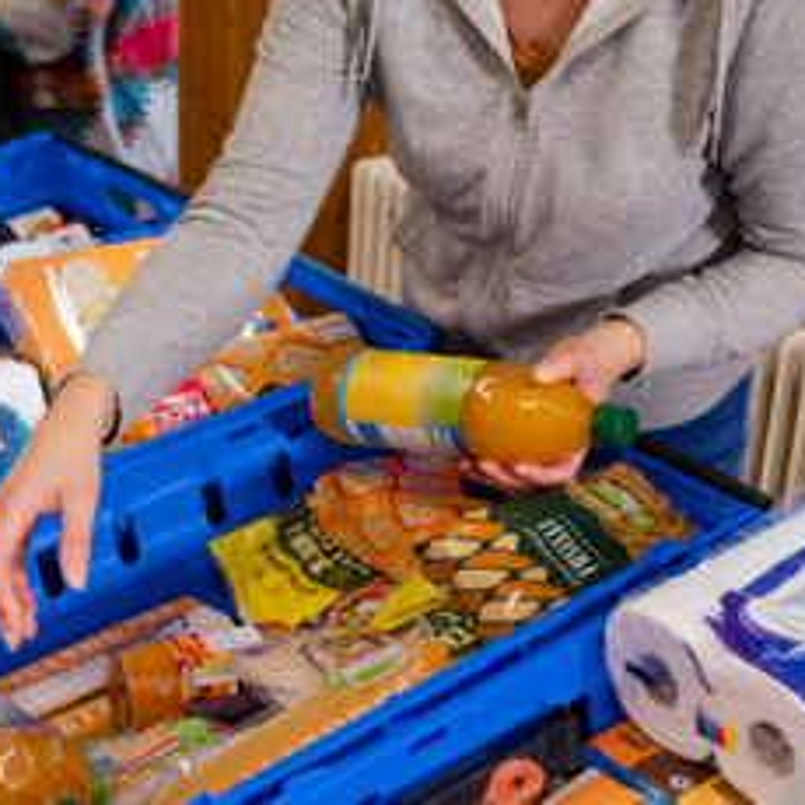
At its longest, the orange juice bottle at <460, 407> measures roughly 0.24 metres.
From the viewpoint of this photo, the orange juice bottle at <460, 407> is 1.35 metres away.
